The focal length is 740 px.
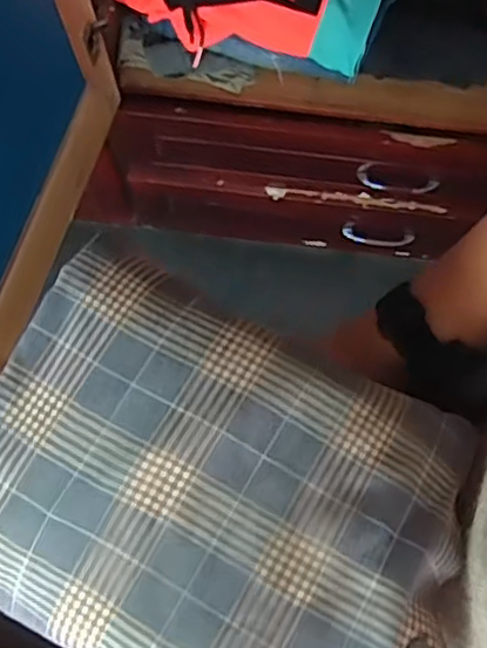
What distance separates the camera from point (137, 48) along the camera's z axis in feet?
3.072

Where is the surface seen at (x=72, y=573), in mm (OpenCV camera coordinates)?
(-70, 103, 307)

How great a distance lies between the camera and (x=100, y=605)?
302 millimetres

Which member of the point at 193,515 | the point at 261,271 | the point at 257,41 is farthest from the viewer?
the point at 261,271

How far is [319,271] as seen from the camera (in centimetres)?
143.7

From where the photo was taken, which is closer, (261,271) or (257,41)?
(257,41)

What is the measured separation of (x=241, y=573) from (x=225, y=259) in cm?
116.1

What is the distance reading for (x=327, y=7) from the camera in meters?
0.838

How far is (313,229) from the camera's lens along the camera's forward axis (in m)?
1.247

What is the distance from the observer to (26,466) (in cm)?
31.7

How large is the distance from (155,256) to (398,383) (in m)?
1.057

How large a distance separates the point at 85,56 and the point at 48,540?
660mm

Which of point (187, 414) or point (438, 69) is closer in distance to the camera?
point (187, 414)

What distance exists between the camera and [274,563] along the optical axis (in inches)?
11.75

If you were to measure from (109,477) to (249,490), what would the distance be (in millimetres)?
58

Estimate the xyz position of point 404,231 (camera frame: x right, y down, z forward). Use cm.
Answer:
(26.0, -14.9, 117.8)

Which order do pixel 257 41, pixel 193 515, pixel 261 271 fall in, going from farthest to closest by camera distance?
pixel 261 271, pixel 257 41, pixel 193 515

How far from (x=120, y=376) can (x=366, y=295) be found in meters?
1.162

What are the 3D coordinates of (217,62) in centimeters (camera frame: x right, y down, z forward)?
(-3.2, -33.0, 93.6)

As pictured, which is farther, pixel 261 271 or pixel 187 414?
pixel 261 271

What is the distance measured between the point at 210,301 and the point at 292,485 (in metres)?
1.154

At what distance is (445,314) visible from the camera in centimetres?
39.6

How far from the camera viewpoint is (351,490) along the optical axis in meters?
0.309
